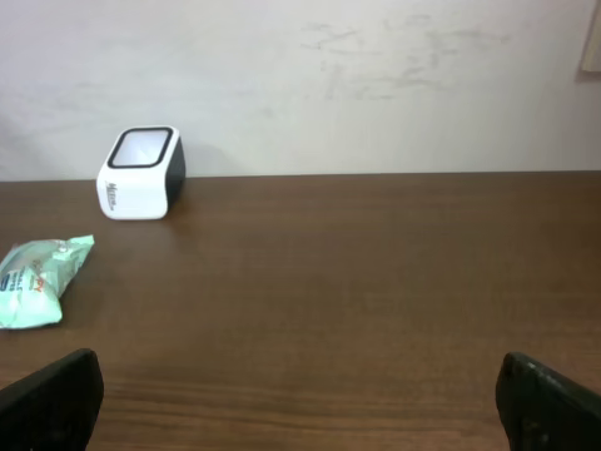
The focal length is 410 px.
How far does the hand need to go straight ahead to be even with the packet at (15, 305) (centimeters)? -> 21.0 centimeters.
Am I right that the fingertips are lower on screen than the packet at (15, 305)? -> Yes.
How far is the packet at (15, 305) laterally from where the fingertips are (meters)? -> 0.241 meters left.
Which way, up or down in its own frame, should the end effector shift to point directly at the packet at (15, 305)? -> Down.
